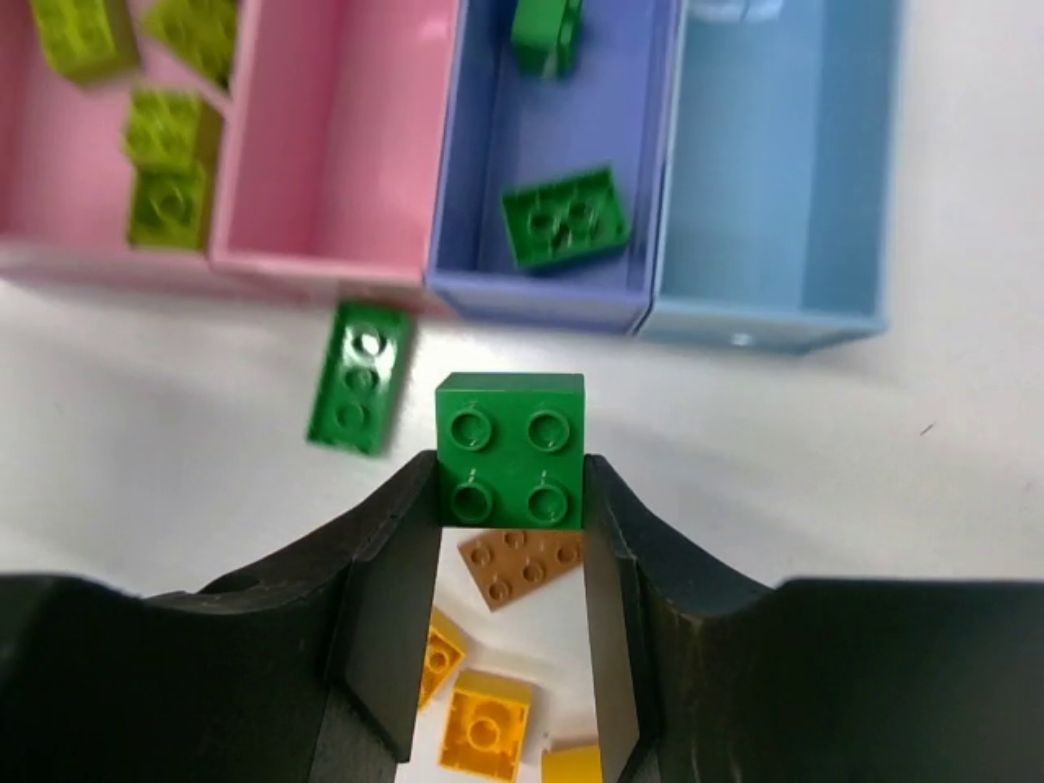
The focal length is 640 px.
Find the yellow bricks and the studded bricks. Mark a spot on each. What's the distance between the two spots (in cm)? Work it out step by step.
Yellow bricks: at (486, 721), depth ≈ 25.2 cm
Studded bricks: at (566, 221), depth ≈ 25.4 cm
Difference across the image ≈ 20.1 cm
Depth difference = 25.4 - 25.2 = 0.2 cm
Total distance = √(difference across the image² + depth difference²) = √(20.1² + 0.2²) = 20.1 cm
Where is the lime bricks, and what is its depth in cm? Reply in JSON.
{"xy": [168, 211], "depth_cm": 26.7}
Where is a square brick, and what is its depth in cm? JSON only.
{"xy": [509, 452], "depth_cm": 13.5}
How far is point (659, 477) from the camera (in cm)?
27.0
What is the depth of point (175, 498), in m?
0.28
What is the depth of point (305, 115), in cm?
26.1
